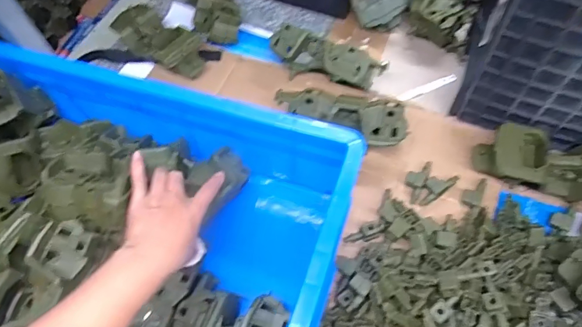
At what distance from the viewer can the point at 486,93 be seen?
582mm

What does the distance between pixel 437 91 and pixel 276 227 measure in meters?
0.334

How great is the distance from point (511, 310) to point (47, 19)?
5.373 feet

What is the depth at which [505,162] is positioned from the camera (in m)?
0.550

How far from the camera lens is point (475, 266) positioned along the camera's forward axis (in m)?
0.521

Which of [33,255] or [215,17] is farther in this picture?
[215,17]

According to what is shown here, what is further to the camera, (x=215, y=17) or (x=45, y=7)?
(x=45, y=7)

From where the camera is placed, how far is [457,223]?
0.563 metres

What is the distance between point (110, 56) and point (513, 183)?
67.7 cm

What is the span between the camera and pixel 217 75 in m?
0.734

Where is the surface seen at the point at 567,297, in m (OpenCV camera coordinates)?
(0.316, 0.152, 0.492)

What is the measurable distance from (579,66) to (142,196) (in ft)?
1.619

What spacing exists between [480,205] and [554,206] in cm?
9.3

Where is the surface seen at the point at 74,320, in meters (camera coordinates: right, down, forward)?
(-0.153, 0.111, 0.306)

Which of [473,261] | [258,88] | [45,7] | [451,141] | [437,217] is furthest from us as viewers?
[45,7]

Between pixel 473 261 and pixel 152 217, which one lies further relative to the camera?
pixel 473 261

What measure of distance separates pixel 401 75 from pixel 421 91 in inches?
1.81

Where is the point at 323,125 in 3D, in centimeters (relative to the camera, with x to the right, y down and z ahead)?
(3.8, -4.3, 49.8)

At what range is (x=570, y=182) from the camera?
0.564m

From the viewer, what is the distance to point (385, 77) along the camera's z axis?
0.698 m

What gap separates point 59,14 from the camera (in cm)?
151.0

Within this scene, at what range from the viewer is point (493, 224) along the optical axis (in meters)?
0.561

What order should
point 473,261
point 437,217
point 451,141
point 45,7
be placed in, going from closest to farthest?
point 473,261 < point 437,217 < point 451,141 < point 45,7
